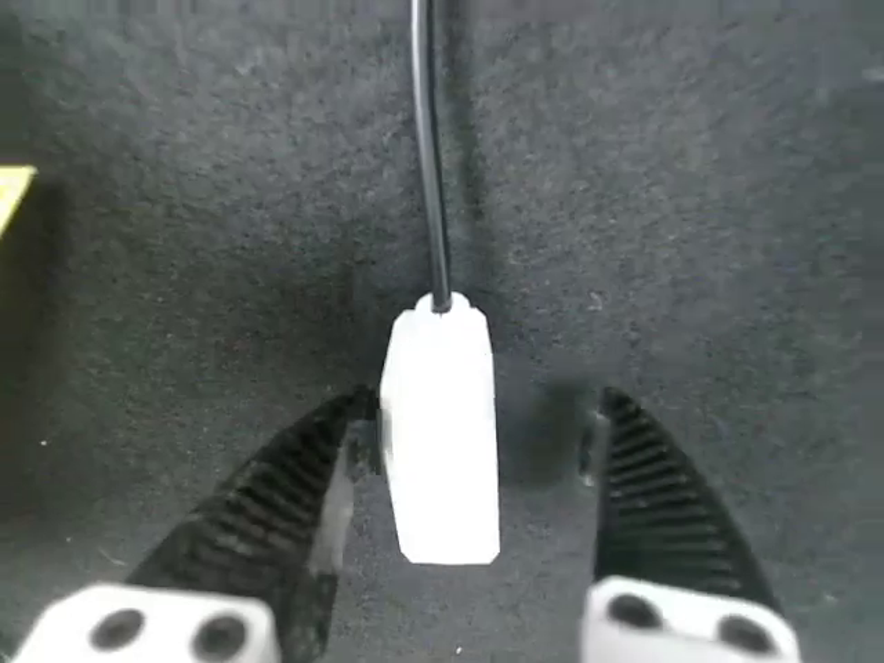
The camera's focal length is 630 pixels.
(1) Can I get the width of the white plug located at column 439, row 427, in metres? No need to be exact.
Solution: 0.02m.
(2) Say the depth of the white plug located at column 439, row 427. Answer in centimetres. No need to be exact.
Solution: 12cm.
